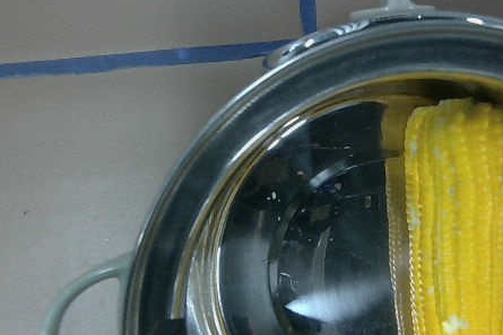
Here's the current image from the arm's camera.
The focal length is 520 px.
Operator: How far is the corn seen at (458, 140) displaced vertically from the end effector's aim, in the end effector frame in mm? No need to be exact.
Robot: 48 millimeters up
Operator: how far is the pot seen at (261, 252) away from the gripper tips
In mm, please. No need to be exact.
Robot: 139 millimeters
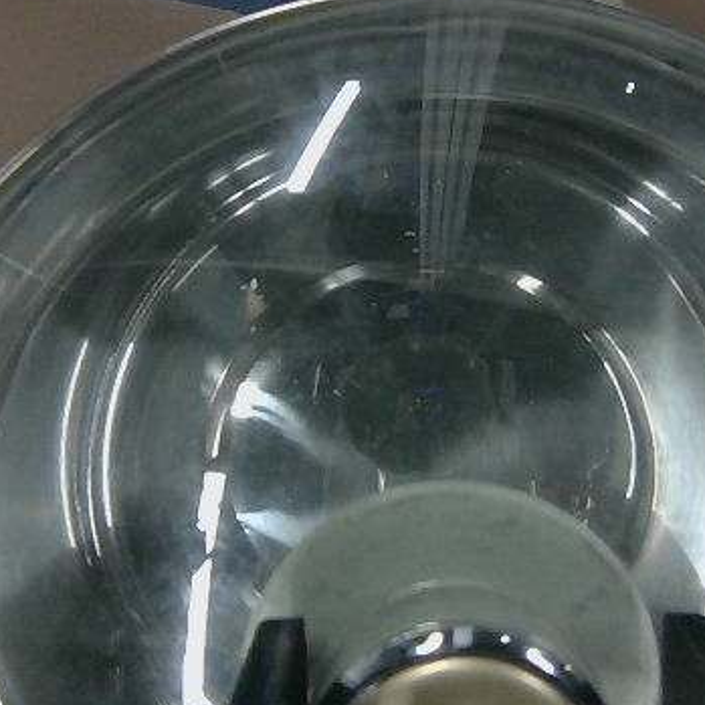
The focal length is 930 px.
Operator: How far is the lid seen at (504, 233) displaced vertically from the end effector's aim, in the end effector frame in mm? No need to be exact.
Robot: 74 millimeters up
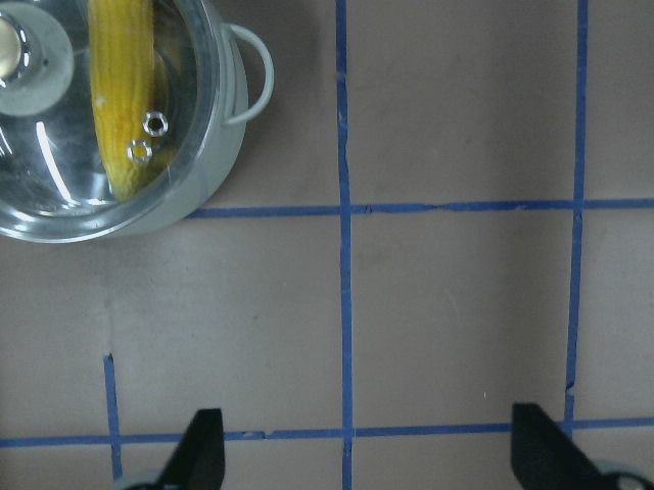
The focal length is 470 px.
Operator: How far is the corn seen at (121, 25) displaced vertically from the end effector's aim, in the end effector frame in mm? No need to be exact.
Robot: 209 millimeters up
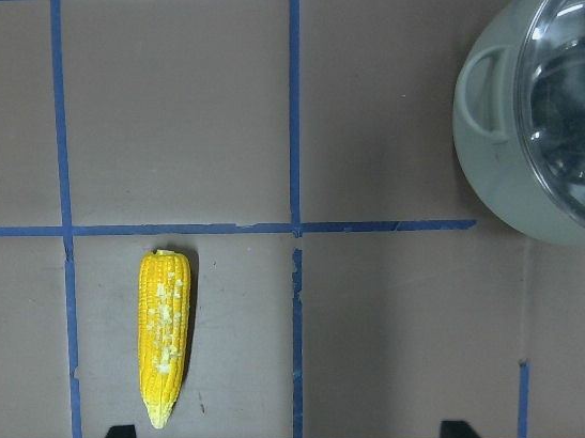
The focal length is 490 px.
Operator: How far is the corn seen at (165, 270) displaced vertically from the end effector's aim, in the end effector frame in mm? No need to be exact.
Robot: 10 millimeters up
